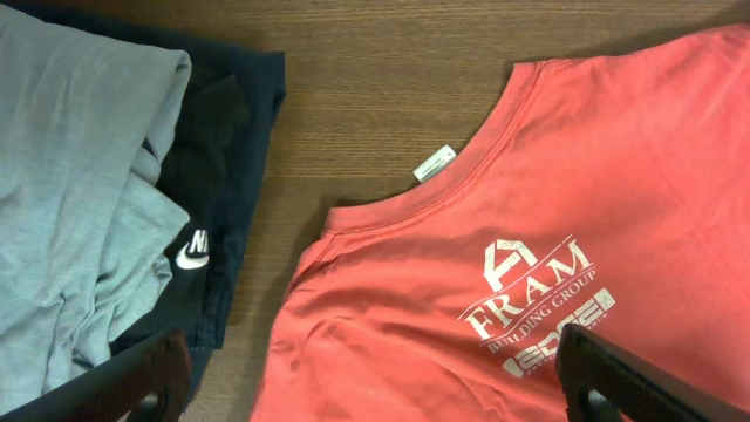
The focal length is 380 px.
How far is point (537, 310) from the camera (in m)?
0.281
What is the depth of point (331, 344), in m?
0.275
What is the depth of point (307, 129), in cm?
28.4
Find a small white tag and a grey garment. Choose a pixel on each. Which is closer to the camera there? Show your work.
Small white tag: pixel (434, 163), depth ≈ 28.4 cm
Grey garment: pixel (81, 201), depth ≈ 19.3 cm
Comparison: 19.3 < 28.4
Closer: grey garment
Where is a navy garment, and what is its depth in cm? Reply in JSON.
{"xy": [229, 176], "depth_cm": 24.6}
